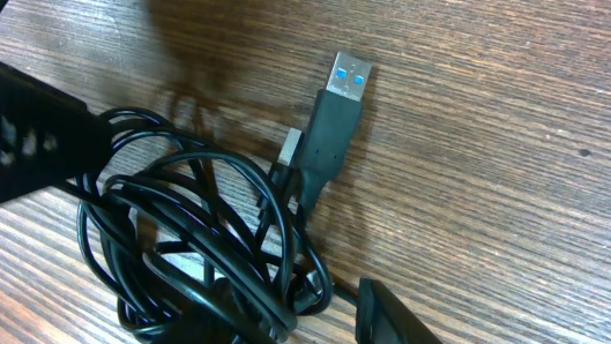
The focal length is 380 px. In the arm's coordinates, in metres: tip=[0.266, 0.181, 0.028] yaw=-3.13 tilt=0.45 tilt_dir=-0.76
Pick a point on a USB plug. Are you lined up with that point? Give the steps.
USB plug: at (338, 107)
Going straight down, the gripper lands at: (337, 244)
Gap right in the image ≈ 0.003 m
Gap up in the image ≈ 0.048 m
Image right, in the arm's axes = (cos(yaw), sin(yaw)) = (cos(-3.13), sin(-3.13)) = (-1.000, -0.012)
Image up, in the arm's axes = (-sin(yaw), cos(yaw)) = (0.012, -1.000)
Move = gap right × image right + gap up × image up = 0.003 × (-1.000, -0.012) + 0.048 × (0.012, -1.000) = (-0.002, -0.048) m
Target = tip + move = (0.266, 0.181) + (-0.002, -0.048) = (0.264, 0.133) m
Length of the move = √((-0.002)² + (-0.048)²) = 0.048 m
Lined up (within 0.02 m)? 0.048 ≥ 0.02, so no
